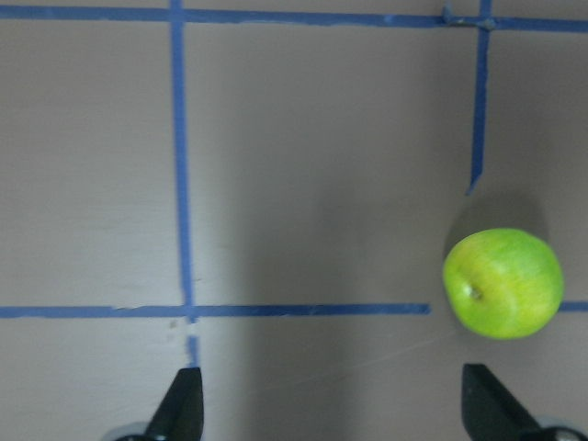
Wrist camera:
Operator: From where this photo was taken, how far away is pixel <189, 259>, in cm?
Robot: 38 cm from the camera.
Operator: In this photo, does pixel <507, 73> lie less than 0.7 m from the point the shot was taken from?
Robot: Yep
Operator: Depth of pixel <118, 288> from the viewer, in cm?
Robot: That's 38 cm.
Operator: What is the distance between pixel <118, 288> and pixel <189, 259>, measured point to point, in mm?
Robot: roughly 69 mm
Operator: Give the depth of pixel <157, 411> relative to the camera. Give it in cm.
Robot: Approximately 12 cm.
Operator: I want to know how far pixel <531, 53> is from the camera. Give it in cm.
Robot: 36 cm from the camera.
